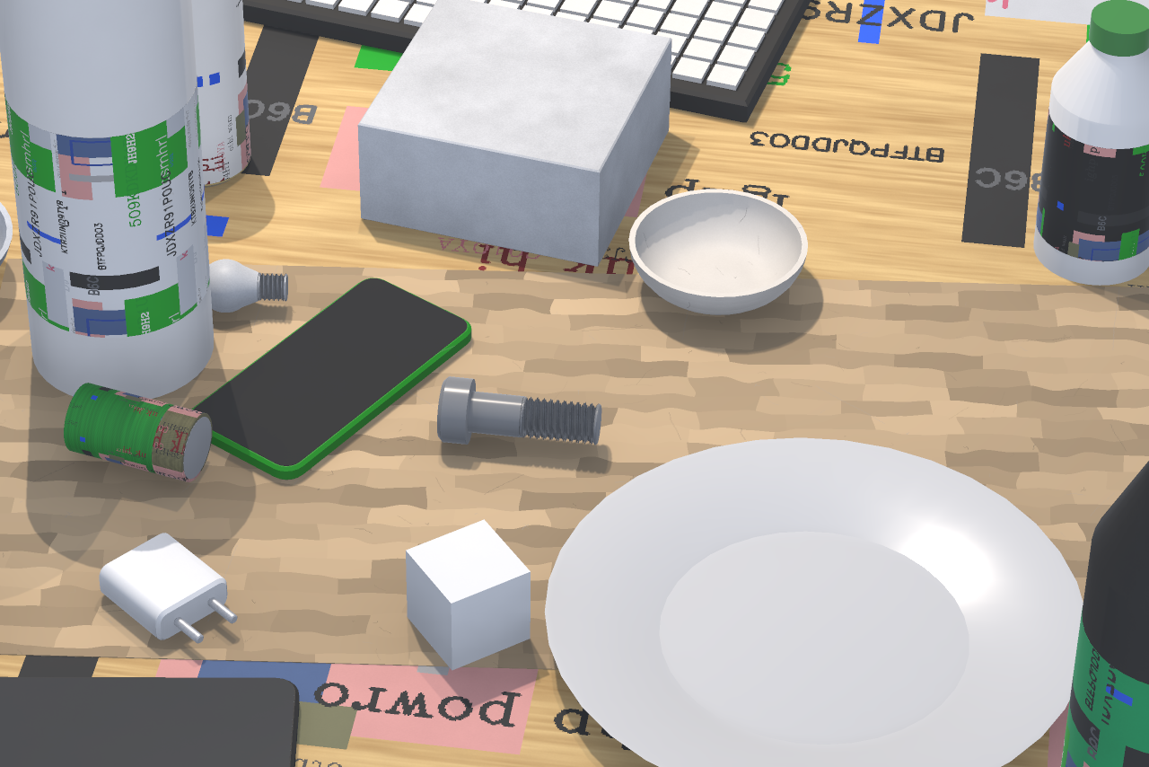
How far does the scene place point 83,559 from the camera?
1.654m

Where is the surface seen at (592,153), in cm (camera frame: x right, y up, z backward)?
(0.9, 11.4, -180.2)

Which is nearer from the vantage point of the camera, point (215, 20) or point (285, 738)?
point (285, 738)

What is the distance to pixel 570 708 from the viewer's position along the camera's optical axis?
1.585m

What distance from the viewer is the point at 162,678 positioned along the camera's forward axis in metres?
1.584

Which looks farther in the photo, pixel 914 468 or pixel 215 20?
pixel 215 20

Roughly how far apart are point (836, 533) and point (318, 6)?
1.608 feet

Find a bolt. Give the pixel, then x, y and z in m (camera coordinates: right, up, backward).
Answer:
[511, 415], at (-0.030, -0.015, -1.703)

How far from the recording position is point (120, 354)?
5.649ft

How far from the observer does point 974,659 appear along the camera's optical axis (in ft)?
5.260

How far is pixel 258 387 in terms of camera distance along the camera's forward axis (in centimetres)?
173.8

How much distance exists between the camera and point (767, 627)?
1619mm

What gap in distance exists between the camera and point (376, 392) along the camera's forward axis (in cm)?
173.6

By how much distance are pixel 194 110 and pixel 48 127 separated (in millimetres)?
71

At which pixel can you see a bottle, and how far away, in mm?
(1099,154), 1772 mm

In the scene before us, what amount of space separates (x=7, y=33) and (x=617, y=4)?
0.451 meters

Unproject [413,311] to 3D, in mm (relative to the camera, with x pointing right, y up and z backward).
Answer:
(-79, 35, -1785)

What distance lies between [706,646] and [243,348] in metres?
0.304

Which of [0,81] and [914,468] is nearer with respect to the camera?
[914,468]
